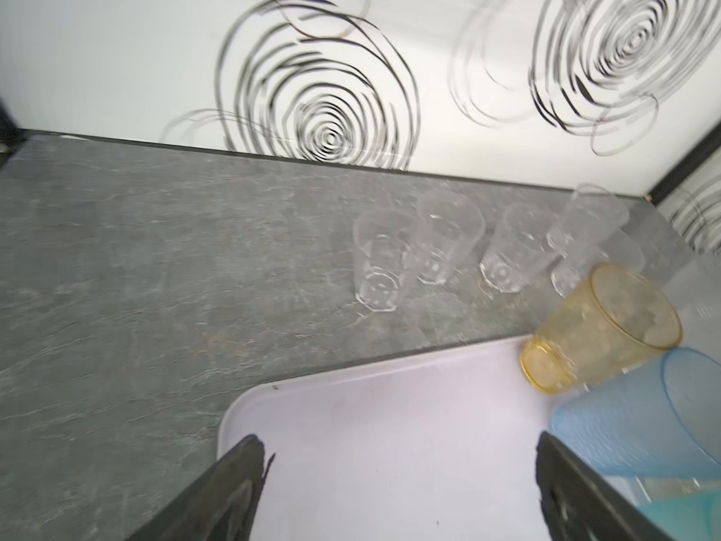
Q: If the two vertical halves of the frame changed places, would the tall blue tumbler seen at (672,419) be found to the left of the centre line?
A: Yes.
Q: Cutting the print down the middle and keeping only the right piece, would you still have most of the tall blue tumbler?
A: Yes.
